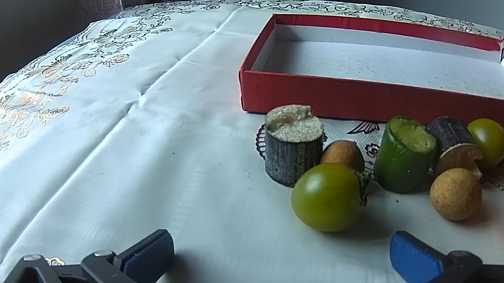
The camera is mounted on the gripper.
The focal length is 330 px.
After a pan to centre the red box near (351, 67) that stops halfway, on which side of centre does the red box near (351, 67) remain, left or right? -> right
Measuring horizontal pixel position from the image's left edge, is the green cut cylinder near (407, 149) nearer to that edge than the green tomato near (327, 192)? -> no
